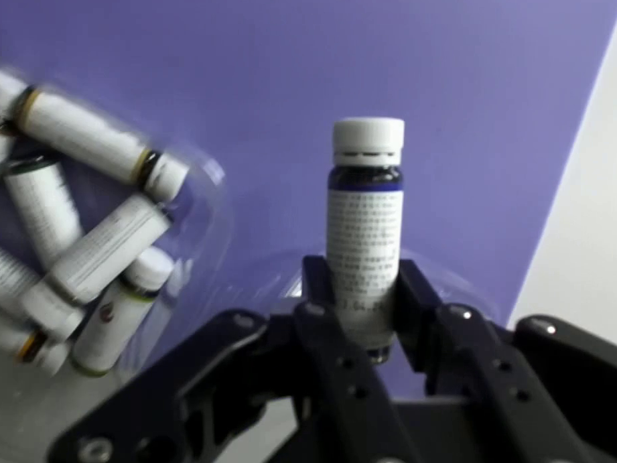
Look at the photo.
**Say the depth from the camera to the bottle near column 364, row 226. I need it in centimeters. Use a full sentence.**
The z-distance from the camera to the bottle near column 364, row 226 is 14.8 centimeters.

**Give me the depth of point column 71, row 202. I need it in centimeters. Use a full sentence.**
Point column 71, row 202 appears at a camera distance of 23.5 centimeters.

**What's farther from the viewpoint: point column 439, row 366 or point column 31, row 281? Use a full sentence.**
Between point column 439, row 366 and point column 31, row 281, the greater distance from the camera belongs to point column 31, row 281.

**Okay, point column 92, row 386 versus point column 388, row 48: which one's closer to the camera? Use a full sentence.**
Of point column 92, row 386 and point column 388, row 48, the one in front from the camera's view is point column 388, row 48.

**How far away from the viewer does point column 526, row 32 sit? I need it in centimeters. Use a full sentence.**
The estimated depth of point column 526, row 32 from the camera is 23.7 centimeters.

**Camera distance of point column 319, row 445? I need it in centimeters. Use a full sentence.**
Point column 319, row 445 appears at a camera distance of 8.4 centimeters.

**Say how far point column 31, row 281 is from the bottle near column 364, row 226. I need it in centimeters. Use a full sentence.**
The 3D distance between point column 31, row 281 and the bottle near column 364, row 226 comes to 18.1 centimeters.

